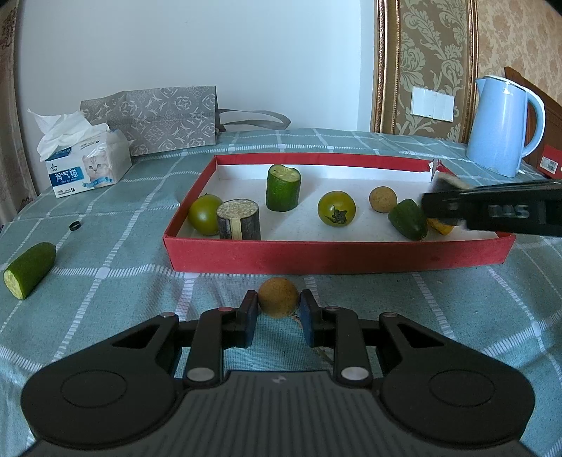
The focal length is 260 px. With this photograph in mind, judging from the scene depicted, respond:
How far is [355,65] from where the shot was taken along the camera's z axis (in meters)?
0.662

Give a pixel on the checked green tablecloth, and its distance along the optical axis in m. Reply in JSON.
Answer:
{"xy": [105, 253], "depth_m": 0.213}

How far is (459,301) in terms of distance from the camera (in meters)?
0.166

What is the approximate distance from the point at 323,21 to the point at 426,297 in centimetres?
78.7

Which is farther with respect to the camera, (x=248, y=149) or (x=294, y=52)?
(x=294, y=52)

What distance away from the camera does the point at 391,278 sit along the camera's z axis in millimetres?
190

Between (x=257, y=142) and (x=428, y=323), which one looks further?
(x=257, y=142)

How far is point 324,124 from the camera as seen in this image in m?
0.764

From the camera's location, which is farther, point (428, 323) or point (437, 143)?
point (437, 143)

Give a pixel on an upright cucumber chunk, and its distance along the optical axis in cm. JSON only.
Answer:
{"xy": [283, 188], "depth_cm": 25.1}

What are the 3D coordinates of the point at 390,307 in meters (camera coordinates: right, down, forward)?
(0.077, 0.051, 0.168)

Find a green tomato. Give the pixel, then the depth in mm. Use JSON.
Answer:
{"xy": [204, 219], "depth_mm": 216}

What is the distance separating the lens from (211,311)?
104 mm

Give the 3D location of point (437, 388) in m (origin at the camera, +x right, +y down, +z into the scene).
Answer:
(0.039, 0.038, 0.048)

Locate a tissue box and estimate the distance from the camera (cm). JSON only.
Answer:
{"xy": [88, 165], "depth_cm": 31.5}

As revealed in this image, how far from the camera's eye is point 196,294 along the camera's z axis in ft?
0.587

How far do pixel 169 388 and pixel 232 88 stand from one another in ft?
2.580

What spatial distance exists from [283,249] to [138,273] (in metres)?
0.122

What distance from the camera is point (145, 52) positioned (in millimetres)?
572

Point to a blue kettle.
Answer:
(502, 125)

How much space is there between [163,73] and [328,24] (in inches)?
20.09

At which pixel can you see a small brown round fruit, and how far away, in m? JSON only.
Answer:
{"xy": [278, 297], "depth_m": 0.144}

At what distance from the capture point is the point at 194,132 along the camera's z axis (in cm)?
44.8
